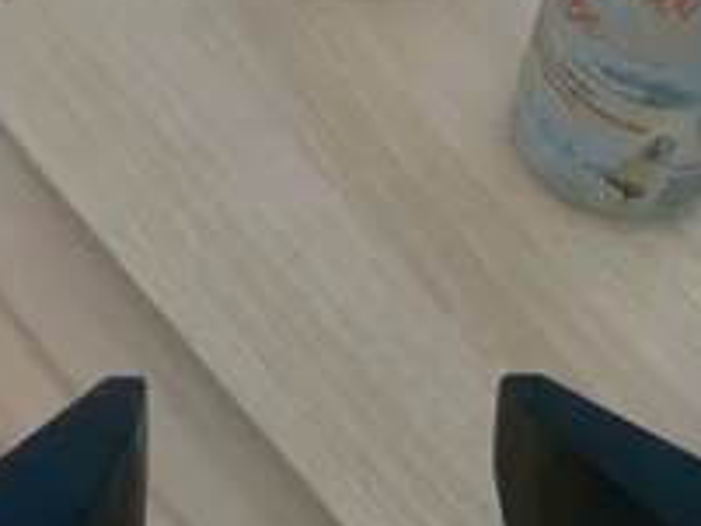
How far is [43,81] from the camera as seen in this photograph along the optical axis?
30.5 cm

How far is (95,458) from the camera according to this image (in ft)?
0.27

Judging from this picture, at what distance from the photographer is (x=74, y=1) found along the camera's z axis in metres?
0.32

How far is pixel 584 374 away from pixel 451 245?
0.148 feet

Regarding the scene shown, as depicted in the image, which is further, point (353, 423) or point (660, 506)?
point (353, 423)

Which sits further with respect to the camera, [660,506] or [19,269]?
[19,269]

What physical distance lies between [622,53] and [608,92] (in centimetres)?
1.4

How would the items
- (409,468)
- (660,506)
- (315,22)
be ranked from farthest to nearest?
(315,22)
(409,468)
(660,506)

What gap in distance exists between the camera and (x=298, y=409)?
0.27m

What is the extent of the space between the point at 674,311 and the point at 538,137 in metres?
0.05

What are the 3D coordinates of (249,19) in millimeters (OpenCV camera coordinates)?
(-30, -70, 320)

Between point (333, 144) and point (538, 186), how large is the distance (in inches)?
2.15

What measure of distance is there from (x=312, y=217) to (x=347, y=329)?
0.03 meters

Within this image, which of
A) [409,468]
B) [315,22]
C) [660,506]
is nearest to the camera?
[660,506]

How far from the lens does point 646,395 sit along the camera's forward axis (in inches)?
10.82

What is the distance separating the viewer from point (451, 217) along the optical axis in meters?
0.29

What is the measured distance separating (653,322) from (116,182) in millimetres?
139

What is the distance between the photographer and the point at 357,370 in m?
0.27

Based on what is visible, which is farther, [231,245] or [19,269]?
[19,269]

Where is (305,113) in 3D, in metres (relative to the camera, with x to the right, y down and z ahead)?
(-0.013, -0.041, 0.307)

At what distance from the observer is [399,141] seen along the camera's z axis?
0.998 feet

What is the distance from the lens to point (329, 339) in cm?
27.7

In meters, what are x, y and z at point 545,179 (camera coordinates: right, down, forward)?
(0.049, -0.022, 0.293)
